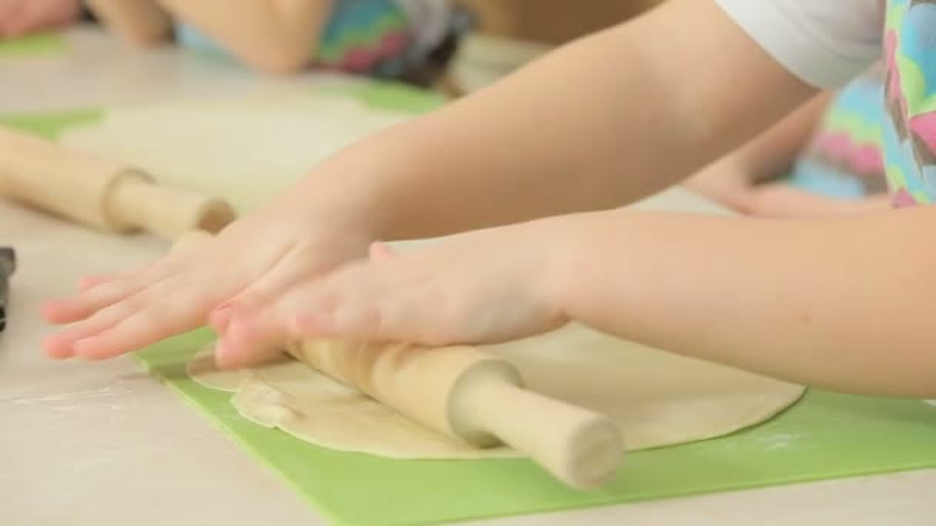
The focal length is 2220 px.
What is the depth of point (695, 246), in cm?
99.0
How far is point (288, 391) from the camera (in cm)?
104.8
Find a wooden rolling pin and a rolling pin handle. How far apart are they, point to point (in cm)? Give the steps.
Wooden rolling pin: at (468, 399), depth ≈ 96.2 cm
Rolling pin handle: at (538, 429), depth ≈ 90.5 cm
Offset in the image plane ≈ 3.0 cm
Depth offset = 96.2 - 90.5 = 5.7 cm
Distance = √(offset in the image plane² + depth offset²) = √(3.0² + 5.7²) = 6.4 cm
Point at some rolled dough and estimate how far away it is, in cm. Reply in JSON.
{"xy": [545, 366], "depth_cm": 107.9}
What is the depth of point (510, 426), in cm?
92.4
